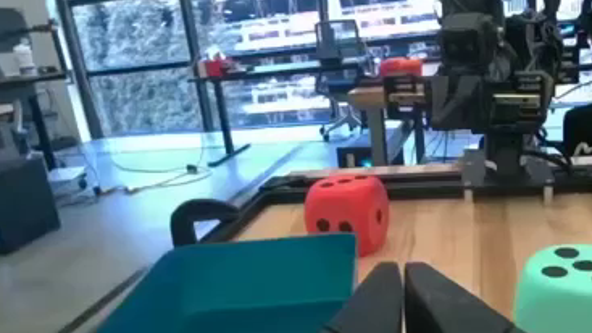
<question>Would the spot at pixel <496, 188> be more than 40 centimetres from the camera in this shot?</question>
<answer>yes</answer>
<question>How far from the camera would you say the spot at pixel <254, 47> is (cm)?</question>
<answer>approx. 484.9 centimetres</answer>
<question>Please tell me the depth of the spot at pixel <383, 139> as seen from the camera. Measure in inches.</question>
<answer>approx. 79.1 inches</answer>
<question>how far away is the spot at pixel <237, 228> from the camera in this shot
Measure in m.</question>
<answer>approx. 0.725 metres</answer>
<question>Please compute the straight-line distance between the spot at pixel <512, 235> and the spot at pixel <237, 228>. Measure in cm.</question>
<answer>approx. 35.9 centimetres</answer>
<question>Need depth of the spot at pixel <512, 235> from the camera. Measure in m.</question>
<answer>approx. 0.584 metres</answer>
